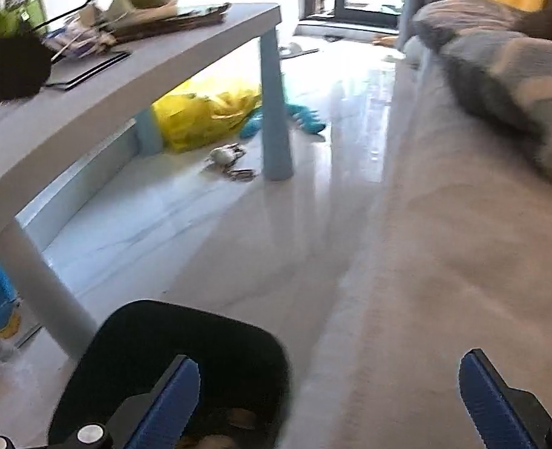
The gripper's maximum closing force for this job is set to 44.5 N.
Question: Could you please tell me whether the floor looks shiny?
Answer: Yes, it looks shiny.

Question: Pixel (409,377) or the yellow bag located at (203,111): which one is farther away from the camera?
Answer: the yellow bag located at (203,111)

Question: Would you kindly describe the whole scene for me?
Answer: The view shows an indoor space with a pale, shiny floor between a light-coloured table and a surface covered in beige fabric. A dark open container sits in the foreground, and a yellow bag and some blue items lie on the floor further back. Patterned bedding or a similar soft fabric is bunched up at the upper right.

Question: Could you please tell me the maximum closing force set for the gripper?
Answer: The maximum closing force is set to 44.5 N.

